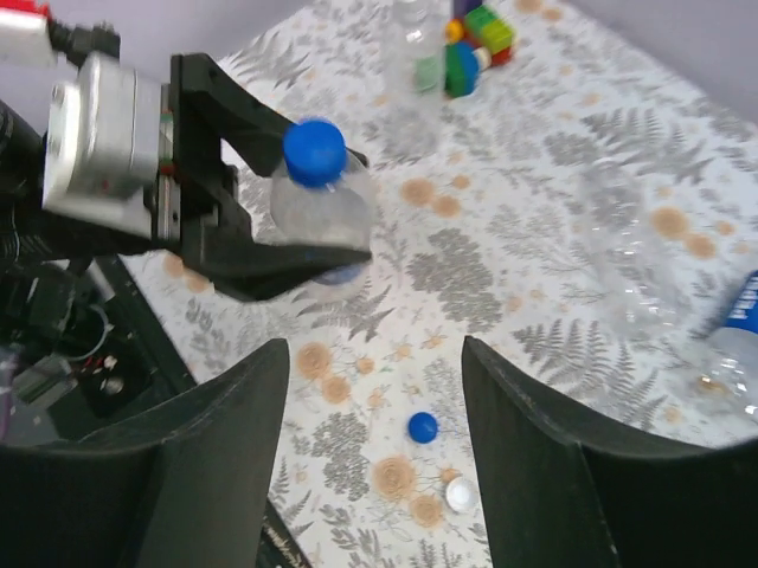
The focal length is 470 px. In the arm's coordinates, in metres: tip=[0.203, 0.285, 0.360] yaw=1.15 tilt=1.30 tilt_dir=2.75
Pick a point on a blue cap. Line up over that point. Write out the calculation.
Blue cap: pixel (314, 142)
Going straight down, the gripper lands at: (415, 452)
Gap right in the image ≈ -0.031 m
Gap up in the image ≈ 0.109 m
Image right, in the arm's axes = (cos(yaw), sin(yaw)) = (cos(1.15), sin(1.15)) = (0.408, 0.913)
Image up, in the arm's axes = (-sin(yaw), cos(yaw)) = (-0.913, 0.408)
Move = gap right * image right + gap up * image up = -0.031 * (0.408, 0.913) + 0.109 * (-0.913, 0.408) = (-0.112, 0.016) m
Target = tip + move = (0.203, 0.285) + (-0.112, 0.016) = (0.091, 0.301) m
Length of the move = sqrt((-0.112)^2 + 0.016^2) = 0.113 m
Lined up before moving (within 0.02 m)? 0.113 >= 0.02, so no
